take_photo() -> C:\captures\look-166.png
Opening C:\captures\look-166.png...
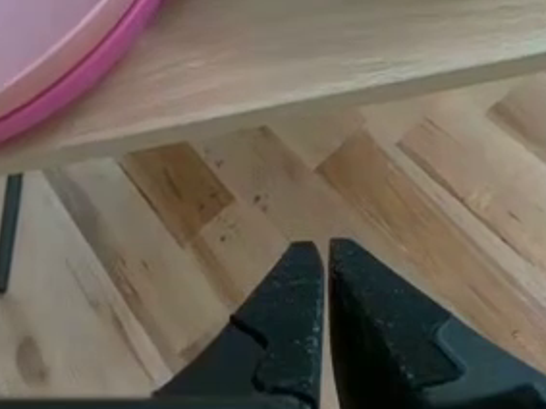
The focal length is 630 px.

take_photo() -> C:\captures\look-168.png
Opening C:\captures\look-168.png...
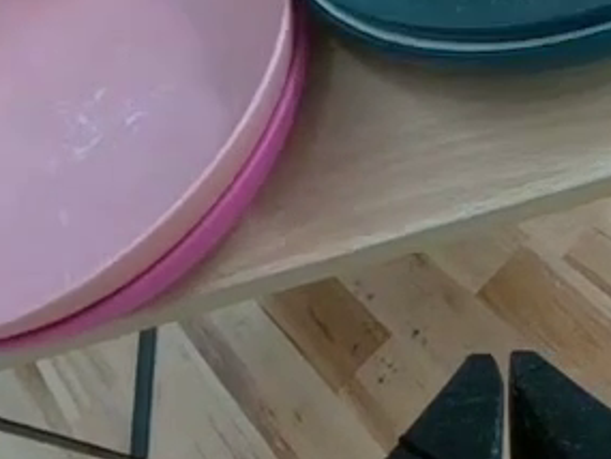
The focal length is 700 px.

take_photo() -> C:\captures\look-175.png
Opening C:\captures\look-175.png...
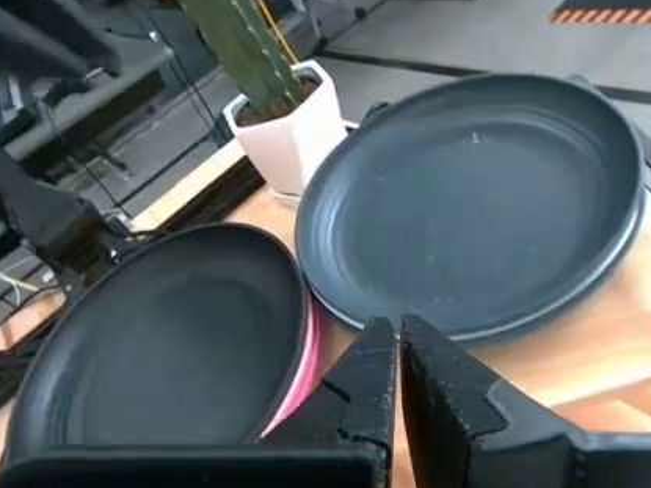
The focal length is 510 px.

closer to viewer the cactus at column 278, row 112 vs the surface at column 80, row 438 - the surface at column 80, row 438
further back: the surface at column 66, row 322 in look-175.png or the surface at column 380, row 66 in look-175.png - the surface at column 380, row 66 in look-175.png
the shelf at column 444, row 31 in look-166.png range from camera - 206 mm
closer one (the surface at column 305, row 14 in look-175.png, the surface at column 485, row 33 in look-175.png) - the surface at column 485, row 33 in look-175.png
